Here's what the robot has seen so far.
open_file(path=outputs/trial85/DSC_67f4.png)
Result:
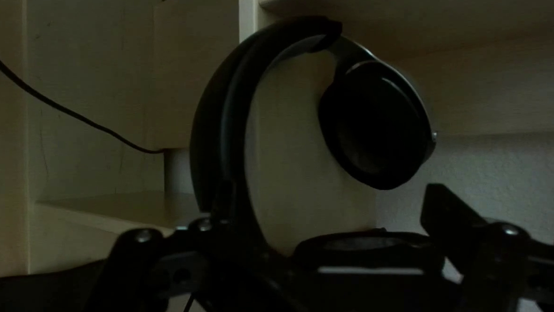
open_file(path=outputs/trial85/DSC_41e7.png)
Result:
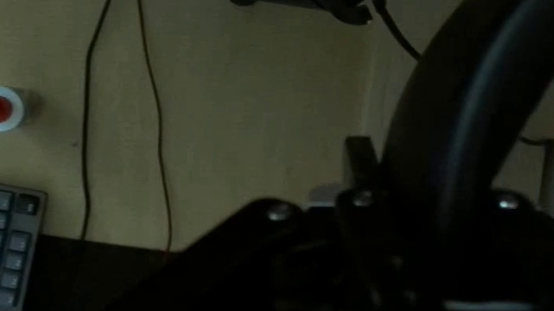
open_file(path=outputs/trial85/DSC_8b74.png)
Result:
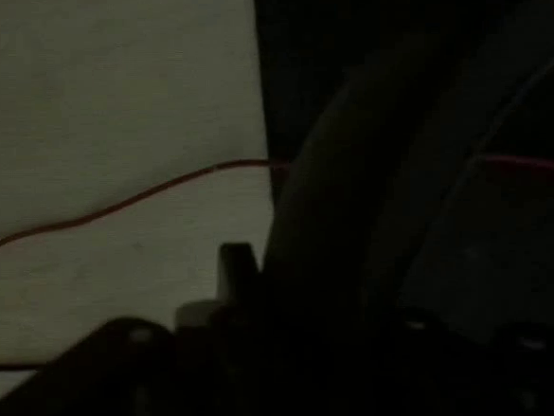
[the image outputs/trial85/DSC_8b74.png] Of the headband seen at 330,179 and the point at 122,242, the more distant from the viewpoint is the point at 122,242.
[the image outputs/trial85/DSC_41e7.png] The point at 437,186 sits 11.7 centimeters from the camera.
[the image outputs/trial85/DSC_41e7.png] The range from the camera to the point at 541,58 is 11.1 centimeters.
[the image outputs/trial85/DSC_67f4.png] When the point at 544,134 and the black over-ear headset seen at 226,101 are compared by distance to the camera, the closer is the black over-ear headset seen at 226,101.
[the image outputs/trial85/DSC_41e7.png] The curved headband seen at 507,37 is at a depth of 11.1 centimeters.
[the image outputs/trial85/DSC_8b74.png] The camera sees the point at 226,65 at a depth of 31.1 centimeters.
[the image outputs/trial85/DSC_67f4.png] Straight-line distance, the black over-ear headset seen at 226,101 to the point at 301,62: 11.6 centimeters.
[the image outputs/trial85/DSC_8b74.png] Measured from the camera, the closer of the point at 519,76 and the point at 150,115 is the point at 519,76.
